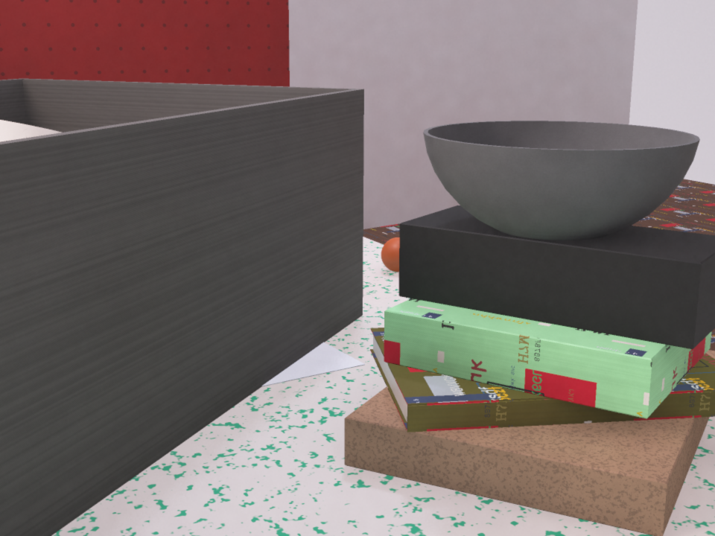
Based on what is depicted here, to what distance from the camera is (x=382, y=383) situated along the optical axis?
776mm

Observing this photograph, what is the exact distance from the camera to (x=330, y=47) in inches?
167.70

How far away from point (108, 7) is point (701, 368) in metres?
1.00

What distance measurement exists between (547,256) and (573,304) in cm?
3.5

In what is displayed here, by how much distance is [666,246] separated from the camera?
0.61m

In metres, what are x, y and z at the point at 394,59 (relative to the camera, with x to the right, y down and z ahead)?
(0.171, -0.966, 4.501)

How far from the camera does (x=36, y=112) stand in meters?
1.04

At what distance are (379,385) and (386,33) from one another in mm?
3854

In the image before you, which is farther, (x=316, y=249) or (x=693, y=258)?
(x=316, y=249)

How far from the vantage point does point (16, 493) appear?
20.13 inches

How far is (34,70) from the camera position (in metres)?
1.32

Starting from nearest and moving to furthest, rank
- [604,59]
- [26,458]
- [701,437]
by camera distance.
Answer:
[26,458], [701,437], [604,59]

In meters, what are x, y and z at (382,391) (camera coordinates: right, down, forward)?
(0.017, 0.085, 0.666)

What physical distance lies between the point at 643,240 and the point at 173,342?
31.4cm

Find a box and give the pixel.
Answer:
[565,277]

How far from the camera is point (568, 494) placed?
562mm

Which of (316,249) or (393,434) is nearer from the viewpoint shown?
(393,434)

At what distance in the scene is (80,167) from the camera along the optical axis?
1.754ft
